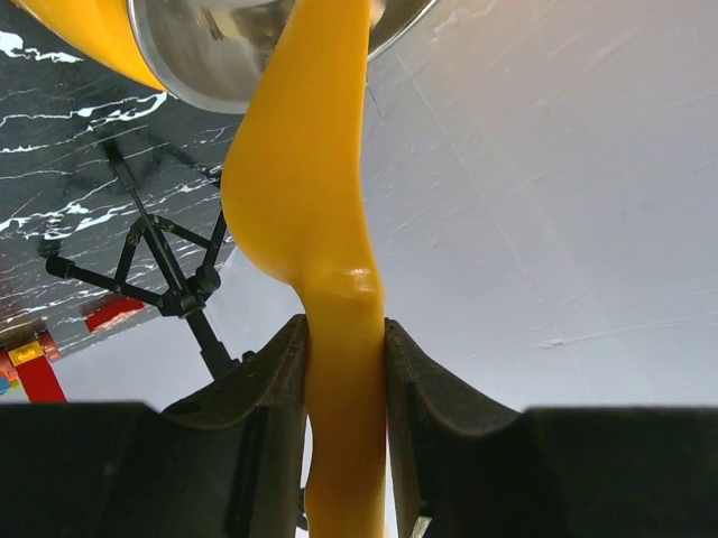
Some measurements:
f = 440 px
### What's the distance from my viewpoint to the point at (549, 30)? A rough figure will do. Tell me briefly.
Its depth is about 209 mm.

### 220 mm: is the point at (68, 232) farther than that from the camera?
yes

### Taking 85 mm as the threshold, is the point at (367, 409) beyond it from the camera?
yes

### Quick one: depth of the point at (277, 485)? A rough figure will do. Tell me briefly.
It's about 82 mm away.

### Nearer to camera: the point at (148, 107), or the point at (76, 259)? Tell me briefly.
Pretty sure it's the point at (148, 107).

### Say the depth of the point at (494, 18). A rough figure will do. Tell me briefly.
226 mm, roughly.

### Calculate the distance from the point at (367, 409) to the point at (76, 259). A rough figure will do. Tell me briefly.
Around 367 mm.

